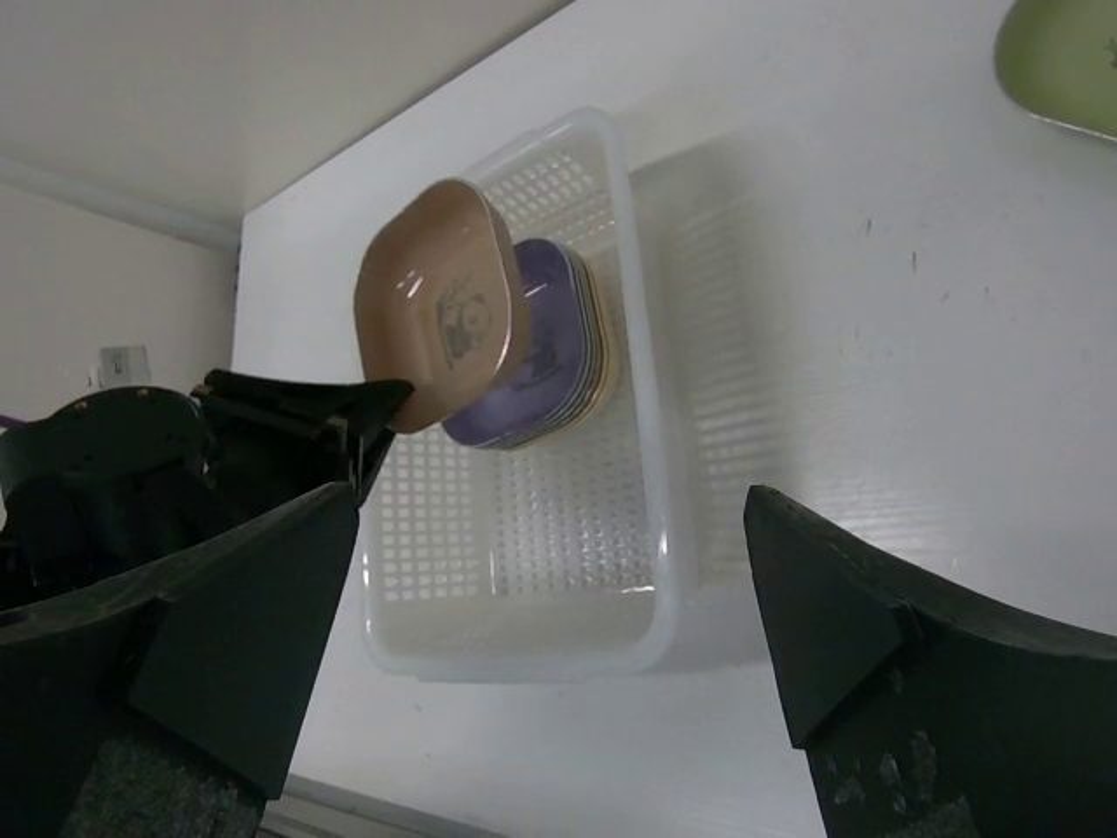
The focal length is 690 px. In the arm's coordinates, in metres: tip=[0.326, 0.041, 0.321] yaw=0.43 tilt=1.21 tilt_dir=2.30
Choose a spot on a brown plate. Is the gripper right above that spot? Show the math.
Brown plate: pixel (440, 306)
Going straight down, the gripper lands at: (905, 549)
Error right in the picture: about -0.229 m
Error up in the picture: about 0.155 m
Picture right, in the arm's axes = (cos(yaw), sin(yaw)) = (cos(0.43), sin(0.43)) = (0.909, 0.417)
Picture up, in the arm's axes = (-sin(yaw), cos(yaw)) = (-0.417, 0.909)
Move = error right * picture right + error up * picture up = -0.229 * (0.909, 0.417) + 0.155 * (-0.417, 0.909) = (-0.273, 0.045) m
Target = tip + move = (0.326, 0.041) + (-0.273, 0.045) = (0.053, 0.086) m
Distance to move = sqrt((-0.273)^2 + 0.045^2) = 0.277 m
Lined up (within 0.02 m)? 0.277 >= 0.02, so no
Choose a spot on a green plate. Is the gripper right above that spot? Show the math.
Green plate: pixel (1056, 44)
Going straight down, the gripper lands at: (905, 549)
Error right in the picture: about 0.106 m
Error up in the picture: about 0.266 m
Picture right, in the arm's axes = (cos(yaw), sin(yaw)) = (cos(0.43), sin(0.43)) = (0.909, 0.417)
Picture up, in the arm's axes = (-sin(yaw), cos(yaw)) = (-0.417, 0.909)
Move = error right * picture right + error up * picture up = 0.106 * (0.909, 0.417) + 0.266 * (-0.417, 0.909) = (-0.015, 0.286) m
Target = tip + move = (0.326, 0.041) + (-0.015, 0.286) = (0.311, 0.327) m
Distance to move = sqrt((-0.015)^2 + 0.286^2) = 0.286 m
Lined up (within 0.02 m)? 0.286 >= 0.02, so no
